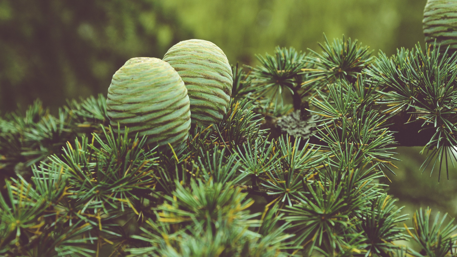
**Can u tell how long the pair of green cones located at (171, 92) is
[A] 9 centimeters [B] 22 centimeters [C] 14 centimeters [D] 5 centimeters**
[A] 9 centimeters

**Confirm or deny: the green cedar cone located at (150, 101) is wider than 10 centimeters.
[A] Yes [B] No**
[B] No

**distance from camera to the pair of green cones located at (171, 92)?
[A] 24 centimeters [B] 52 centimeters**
[A] 24 centimeters

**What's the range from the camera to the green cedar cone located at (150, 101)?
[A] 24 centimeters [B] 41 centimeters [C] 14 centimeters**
[A] 24 centimeters

